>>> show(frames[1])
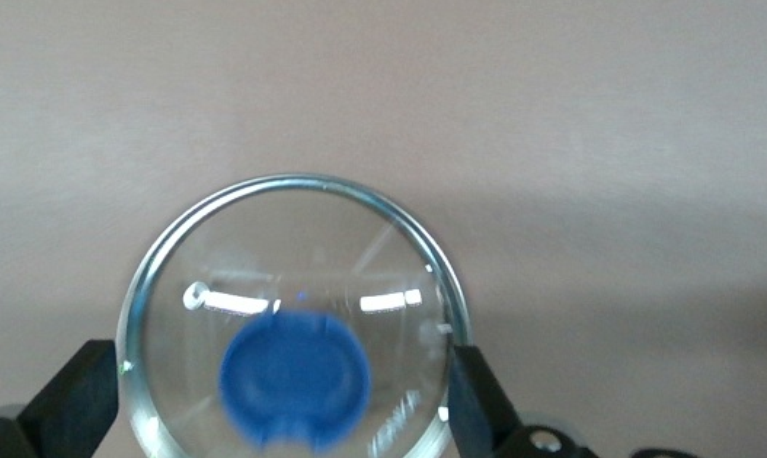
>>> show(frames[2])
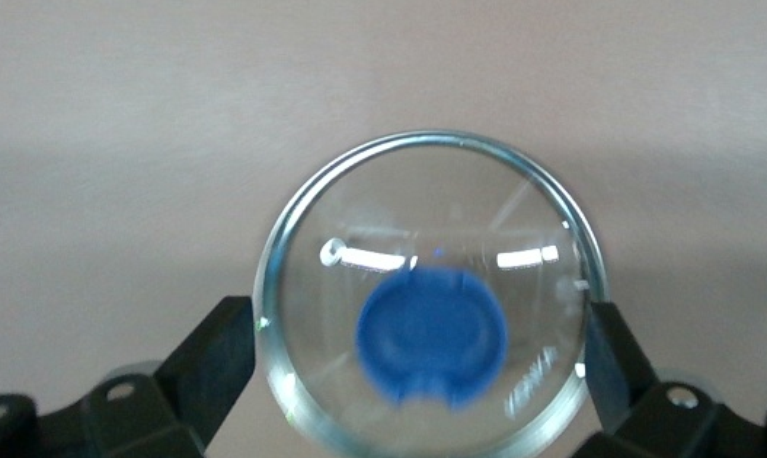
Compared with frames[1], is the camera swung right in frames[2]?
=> no
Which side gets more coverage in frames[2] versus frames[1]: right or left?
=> left
